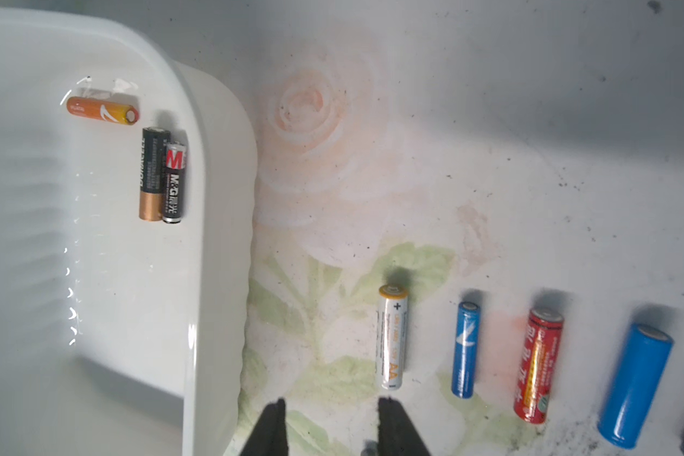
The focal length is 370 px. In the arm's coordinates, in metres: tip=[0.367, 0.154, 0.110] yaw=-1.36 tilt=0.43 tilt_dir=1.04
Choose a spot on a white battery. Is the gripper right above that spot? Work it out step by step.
White battery: at (391, 314)
Going straight down, the gripper lands at: (323, 414)
Offset right in the picture ≈ 0.006 m
Offset up in the picture ≈ -0.012 m (measured in the arm's xy plane; from this camera angle, the point appears above the landing spot)
Picture right, in the arm's axes = (cos(yaw), sin(yaw)) = (cos(-1.36), sin(-1.36)) = (0.209, -0.978)
Picture up, in the arm's axes = (-sin(yaw), cos(yaw)) = (0.978, 0.209)
Move = offset right × picture right + offset up × picture up = 0.006 × (0.209, -0.978) + (-0.012) × (0.978, 0.209) = (-0.010, -0.008) m
Goal = tip + move = (0.367, 0.154) + (-0.010, -0.008) = (0.357, 0.146) m
Length of the move = √((-0.010)² + (-0.008)²) = 0.013 m
Lined up (within 0.02 m)? 0.013 < 0.02, so yes
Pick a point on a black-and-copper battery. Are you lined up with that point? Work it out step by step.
Black-and-copper battery: at (153, 136)
Going straight down, the gripper lands at: (323, 414)
Offset right in the picture ≈ -0.125 m
Offset up in the picture ≈ 0.066 m
Picture right, in the arm's axes = (cos(yaw), sin(yaw)) = (cos(-1.36), sin(-1.36)) = (0.209, -0.978)
Picture up, in the arm's axes = (-sin(yaw), cos(yaw)) = (0.978, 0.209)
Move = offset right × picture right + offset up × picture up = -0.125 × (0.209, -0.978) + 0.066 × (0.978, 0.209) = (0.038, 0.136) m
Goal = tip + move = (0.367, 0.154) + (0.038, 0.136) = (0.405, 0.290) m
Length of the move = √(0.038² + 0.136²) = 0.141 m
Lined up (within 0.02 m)? 0.141 ≥ 0.02, so no
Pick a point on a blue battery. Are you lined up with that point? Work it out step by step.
Blue battery: at (649, 346)
Going straight down, the gripper lands at: (323, 414)
Offset right in the picture ≈ 0.107 m
Offset up in the picture ≈ -0.010 m (measured in the arm's xy plane; from this camera angle, the point appears above the landing spot)
Picture right, in the arm's axes = (cos(yaw), sin(yaw)) = (cos(-1.36), sin(-1.36)) = (0.209, -0.978)
Picture up, in the arm's axes = (-sin(yaw), cos(yaw)) = (0.978, 0.209)
Move = offset right × picture right + offset up × picture up = 0.107 × (0.209, -0.978) + (-0.010) × (0.978, 0.209) = (0.013, -0.107) m
Goal = tip + move = (0.367, 0.154) + (0.013, -0.107) = (0.380, 0.047) m
Length of the move = √(0.013² + (-0.107)²) = 0.108 m
Lined up (within 0.02 m)? 0.108 ≥ 0.02, so no
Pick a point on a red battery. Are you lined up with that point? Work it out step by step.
Red battery: at (543, 333)
Going straight down, the gripper lands at: (323, 414)
Offset right in the picture ≈ 0.070 m
Offset up in the picture ≈ -0.011 m (measured in the arm's xy plane; from this camera angle, the point appears above the landing spot)
Picture right, in the arm's axes = (cos(yaw), sin(yaw)) = (cos(-1.36), sin(-1.36)) = (0.209, -0.978)
Picture up, in the arm's axes = (-sin(yaw), cos(yaw)) = (0.978, 0.209)
Move = offset right × picture right + offset up × picture up = 0.070 × (0.209, -0.978) + (-0.011) × (0.978, 0.209) = (0.004, -0.071) m
Goal = tip + move = (0.367, 0.154) + (0.004, -0.071) = (0.371, 0.083) m
Length of the move = √(0.004² + (-0.071)²) = 0.071 m
Lined up (within 0.02 m)? 0.071 ≥ 0.02, so no
